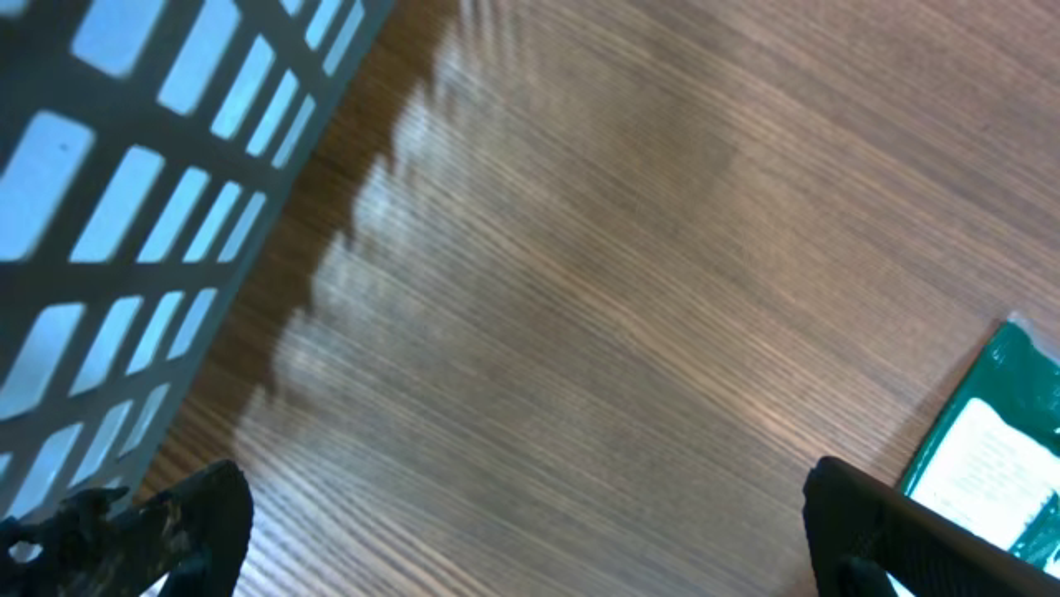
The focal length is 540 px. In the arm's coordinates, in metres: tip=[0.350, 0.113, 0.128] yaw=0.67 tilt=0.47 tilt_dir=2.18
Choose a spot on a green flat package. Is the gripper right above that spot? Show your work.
Green flat package: at (994, 465)
Going straight down, the gripper lands at: (519, 380)
Error right in the picture ≈ 0.211 m
Error up in the picture ≈ -0.035 m
Picture right, in the arm's axes = (cos(yaw), sin(yaw)) = (cos(0.67), sin(0.67)) = (0.784, 0.621)
Picture up, in the arm's axes = (-sin(yaw), cos(yaw)) = (-0.621, 0.784)
Move = error right × picture right + error up × picture up = 0.211 × (0.784, 0.621) + (-0.035) × (-0.621, 0.784) = (0.187, 0.104) m
New position = tip + move = (0.350, 0.113) + (0.187, 0.104) = (0.537, 0.217) m
Length of the move = √(0.187² + 0.104²) = 0.214 m
Lined up (within 0.02 m)? 0.214 ≥ 0.02, so no
